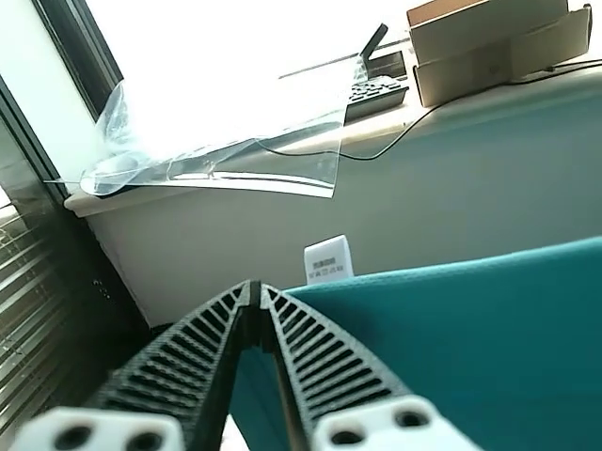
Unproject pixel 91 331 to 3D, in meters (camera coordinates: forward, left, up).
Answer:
(0.671, 0.310, -0.174)

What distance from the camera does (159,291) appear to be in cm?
76.7

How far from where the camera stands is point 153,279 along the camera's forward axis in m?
0.755

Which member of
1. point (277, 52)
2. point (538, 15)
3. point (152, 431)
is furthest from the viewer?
point (277, 52)

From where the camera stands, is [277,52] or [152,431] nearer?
[152,431]

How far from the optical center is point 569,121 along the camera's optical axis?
1.665 feet

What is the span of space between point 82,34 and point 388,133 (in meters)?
0.541

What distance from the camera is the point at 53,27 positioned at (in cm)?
71.4

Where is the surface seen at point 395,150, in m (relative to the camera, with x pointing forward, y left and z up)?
(0.567, -0.139, 0.092)

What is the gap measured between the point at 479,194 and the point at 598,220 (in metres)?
0.151

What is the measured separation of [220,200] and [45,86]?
0.336m

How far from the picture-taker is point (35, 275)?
0.591 metres

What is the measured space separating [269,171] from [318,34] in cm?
33.2

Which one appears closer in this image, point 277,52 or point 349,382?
point 349,382

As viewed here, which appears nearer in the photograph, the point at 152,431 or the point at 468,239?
the point at 152,431

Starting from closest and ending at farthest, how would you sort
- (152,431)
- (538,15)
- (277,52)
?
(152,431) → (538,15) → (277,52)

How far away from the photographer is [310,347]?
98 mm

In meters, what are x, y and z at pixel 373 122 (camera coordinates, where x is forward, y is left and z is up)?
(0.586, -0.114, 0.133)

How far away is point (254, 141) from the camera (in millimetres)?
604

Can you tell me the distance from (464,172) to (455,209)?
0.177 feet

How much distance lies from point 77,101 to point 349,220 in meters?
0.513

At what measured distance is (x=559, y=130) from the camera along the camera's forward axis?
0.514m

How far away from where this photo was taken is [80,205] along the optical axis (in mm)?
667
